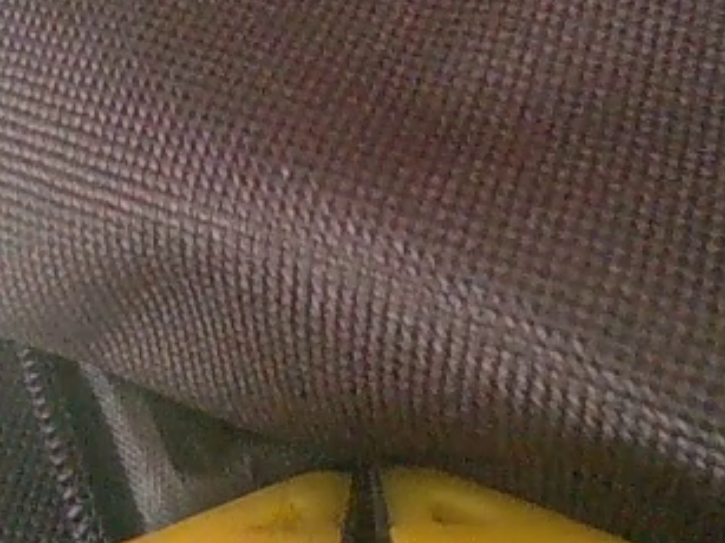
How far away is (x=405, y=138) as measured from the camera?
7.8cm

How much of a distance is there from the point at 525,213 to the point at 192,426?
0.154ft

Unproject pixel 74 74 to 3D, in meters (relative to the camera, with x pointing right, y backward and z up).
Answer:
(-0.026, -0.083, 0.018)

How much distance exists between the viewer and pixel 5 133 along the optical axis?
0.09 metres

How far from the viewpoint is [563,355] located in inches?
2.88

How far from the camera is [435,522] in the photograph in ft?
0.26

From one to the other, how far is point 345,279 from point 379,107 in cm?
1.5

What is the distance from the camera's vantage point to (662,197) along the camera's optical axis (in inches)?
2.99

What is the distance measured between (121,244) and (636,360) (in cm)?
4.5

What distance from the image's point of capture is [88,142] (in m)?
0.08

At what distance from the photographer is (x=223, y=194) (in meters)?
0.08

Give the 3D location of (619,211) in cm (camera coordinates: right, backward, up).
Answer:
(2.1, -7.5, 0.5)

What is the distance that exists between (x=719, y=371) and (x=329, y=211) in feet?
0.11

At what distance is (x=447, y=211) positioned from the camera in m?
0.08

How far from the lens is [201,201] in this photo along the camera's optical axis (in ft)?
0.26

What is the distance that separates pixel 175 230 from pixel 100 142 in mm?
11

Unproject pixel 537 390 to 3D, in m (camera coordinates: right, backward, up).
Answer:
(0.014, -0.075, -0.009)

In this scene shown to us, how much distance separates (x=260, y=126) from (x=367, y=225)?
0.01 meters
